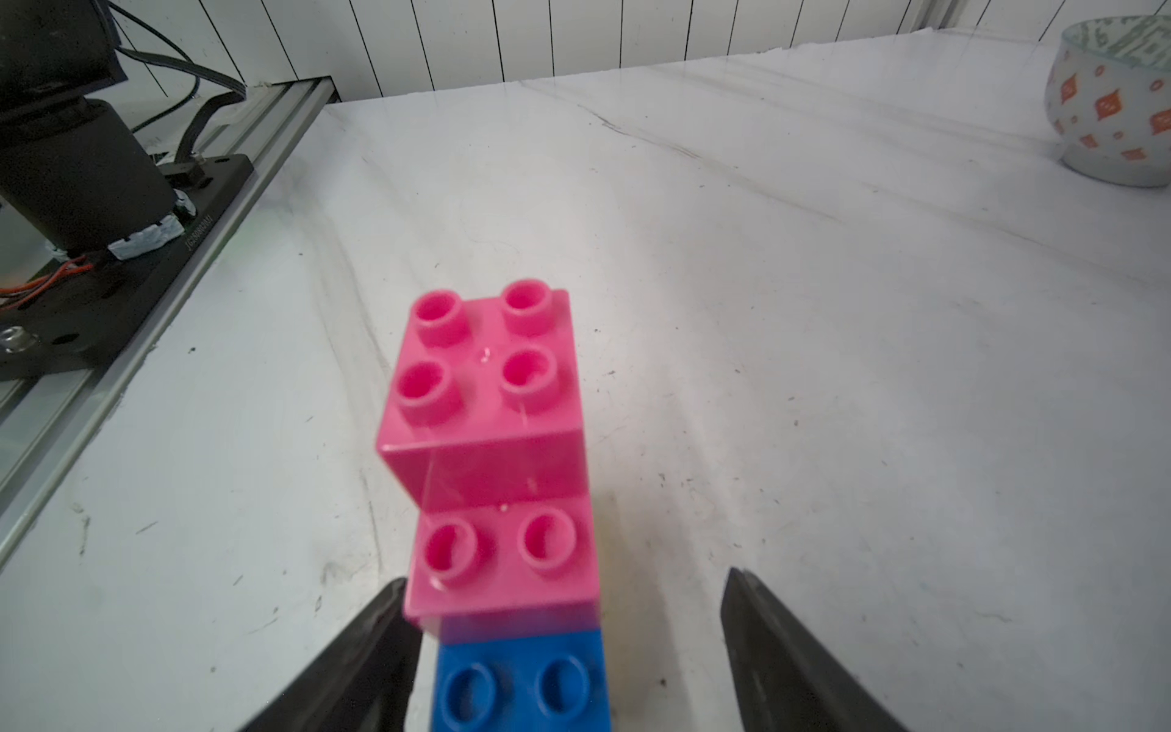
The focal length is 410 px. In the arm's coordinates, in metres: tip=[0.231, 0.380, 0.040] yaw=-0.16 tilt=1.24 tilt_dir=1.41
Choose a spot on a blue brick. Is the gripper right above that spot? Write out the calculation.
Blue brick: pixel (526, 682)
Where the gripper would land: (571, 599)
Error right in the picture ≈ -0.007 m
Error up in the picture ≈ -0.017 m
Picture right, in the arm's axes = (cos(yaw), sin(yaw)) = (cos(-0.16), sin(-0.16)) = (0.987, -0.159)
Picture up, in the arm's axes = (-sin(yaw), cos(yaw)) = (0.159, 0.987)
Move = error right · picture right + error up · picture up = -0.007 · (0.987, -0.159) + (-0.017) · (0.159, 0.987) = (-0.010, -0.016) m
Goal = tip + move = (0.231, 0.380) + (-0.010, -0.016) = (0.221, 0.364) m
Length of the move = √((-0.010)² + (-0.016)²) = 0.019 m
Lined up (within 0.02 m)? 0.019 < 0.02, so yes
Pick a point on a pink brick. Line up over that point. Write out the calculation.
Pink brick: pixel (477, 392)
Where the gripper would land: (571, 599)
Error right in the picture ≈ -0.016 m
Error up in the picture ≈ 0.016 m
Picture right, in the arm's axes = (cos(yaw), sin(yaw)) = (cos(-0.16), sin(-0.16)) = (0.987, -0.159)
Picture up, in the arm's axes = (-sin(yaw), cos(yaw)) = (0.159, 0.987)
Move = error right · picture right + error up · picture up = -0.016 · (0.987, -0.159) + 0.016 · (0.159, 0.987) = (-0.013, 0.018) m
Goal = tip + move = (0.231, 0.380) + (-0.013, 0.018) = (0.218, 0.398) m
Length of the move = √((-0.013)² + 0.018²) = 0.022 m
Already lined up (within 0.02 m)? 0.022 ≥ 0.02, so no
